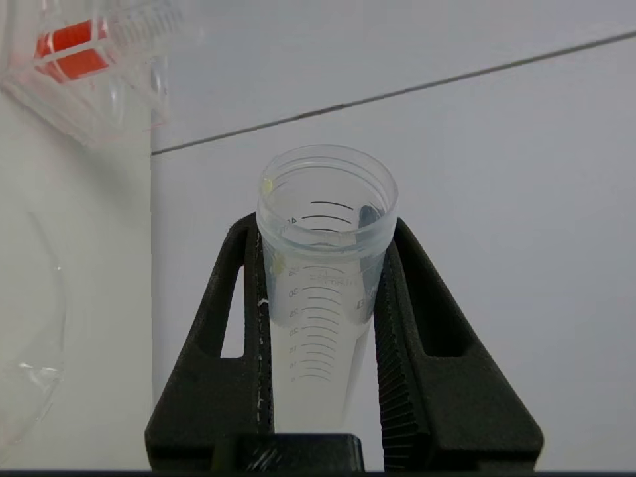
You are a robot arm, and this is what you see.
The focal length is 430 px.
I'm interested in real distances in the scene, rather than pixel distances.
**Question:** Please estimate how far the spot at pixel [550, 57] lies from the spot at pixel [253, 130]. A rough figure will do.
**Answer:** Around 26 centimeters

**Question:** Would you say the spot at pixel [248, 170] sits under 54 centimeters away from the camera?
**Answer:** Yes

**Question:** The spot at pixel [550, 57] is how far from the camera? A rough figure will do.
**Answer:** Around 37 centimeters

